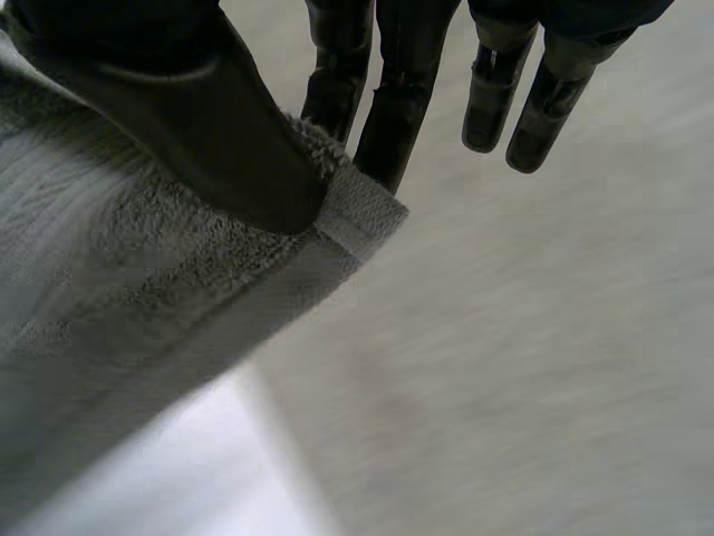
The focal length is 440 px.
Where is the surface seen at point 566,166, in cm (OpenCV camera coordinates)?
(25.3, -11.6, 51.9)

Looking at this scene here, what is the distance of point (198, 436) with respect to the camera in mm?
465

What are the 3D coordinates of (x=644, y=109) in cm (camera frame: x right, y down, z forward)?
(33.4, -17.7, 49.9)

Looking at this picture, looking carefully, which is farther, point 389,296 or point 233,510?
point 389,296

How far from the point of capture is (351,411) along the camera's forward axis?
56.7 centimetres

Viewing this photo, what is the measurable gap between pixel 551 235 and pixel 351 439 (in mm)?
353

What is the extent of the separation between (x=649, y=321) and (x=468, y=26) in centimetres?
42.5

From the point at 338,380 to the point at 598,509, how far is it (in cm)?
32.5

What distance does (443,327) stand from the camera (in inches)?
21.39

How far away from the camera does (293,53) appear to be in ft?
2.13

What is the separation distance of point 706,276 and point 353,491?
0.48m

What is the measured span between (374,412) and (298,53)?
0.52 m

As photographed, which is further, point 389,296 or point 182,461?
point 389,296

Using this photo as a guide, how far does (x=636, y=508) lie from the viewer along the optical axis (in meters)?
0.46

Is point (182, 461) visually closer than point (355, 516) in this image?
Yes

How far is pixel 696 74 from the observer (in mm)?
486

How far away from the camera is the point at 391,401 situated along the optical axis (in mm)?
553

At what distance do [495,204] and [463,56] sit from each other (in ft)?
0.67

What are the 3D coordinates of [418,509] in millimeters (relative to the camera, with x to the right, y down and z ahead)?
(80, 298, 530)

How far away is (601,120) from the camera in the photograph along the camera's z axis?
51.2 centimetres

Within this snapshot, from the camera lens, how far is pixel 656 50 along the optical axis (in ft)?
1.64
